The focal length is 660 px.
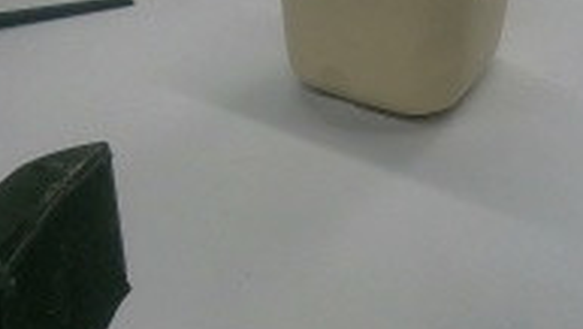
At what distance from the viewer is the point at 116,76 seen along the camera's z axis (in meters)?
0.321

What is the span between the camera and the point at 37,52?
0.345m

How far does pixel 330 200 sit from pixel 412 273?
0.045 metres

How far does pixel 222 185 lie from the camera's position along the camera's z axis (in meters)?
0.253

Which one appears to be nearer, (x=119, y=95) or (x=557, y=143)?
(x=557, y=143)

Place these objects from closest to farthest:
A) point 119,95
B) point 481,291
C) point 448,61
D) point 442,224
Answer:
point 481,291 < point 442,224 < point 448,61 < point 119,95

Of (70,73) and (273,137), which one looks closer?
(273,137)

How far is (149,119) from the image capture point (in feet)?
0.957

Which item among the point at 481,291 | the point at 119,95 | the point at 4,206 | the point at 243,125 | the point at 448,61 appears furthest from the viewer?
the point at 119,95

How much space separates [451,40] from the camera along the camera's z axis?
251mm

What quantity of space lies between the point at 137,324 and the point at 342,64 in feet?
0.433

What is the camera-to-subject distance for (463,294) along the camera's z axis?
0.203 m

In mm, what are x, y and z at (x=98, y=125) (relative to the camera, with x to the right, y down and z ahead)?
(-82, -17, 290)

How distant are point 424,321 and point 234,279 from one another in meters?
0.063

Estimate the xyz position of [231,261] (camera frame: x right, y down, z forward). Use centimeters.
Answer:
(-2.0, 3.3, 22.2)

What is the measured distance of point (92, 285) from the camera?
0.092 m

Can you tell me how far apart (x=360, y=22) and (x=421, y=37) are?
24 millimetres

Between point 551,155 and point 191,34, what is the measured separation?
193 mm

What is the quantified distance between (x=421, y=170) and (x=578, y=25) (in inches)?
5.90

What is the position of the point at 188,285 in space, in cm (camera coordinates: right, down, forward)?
(-3.3, 3.9, 21.5)

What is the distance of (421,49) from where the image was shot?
0.821ft

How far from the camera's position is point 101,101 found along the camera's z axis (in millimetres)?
306

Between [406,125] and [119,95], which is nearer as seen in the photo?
[406,125]
